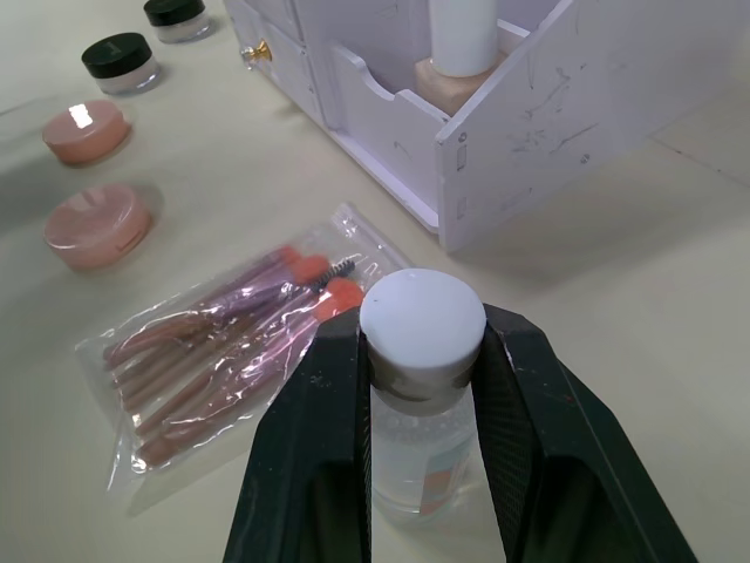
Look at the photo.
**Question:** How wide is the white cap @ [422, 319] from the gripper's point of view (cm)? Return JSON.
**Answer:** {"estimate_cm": 2.1}

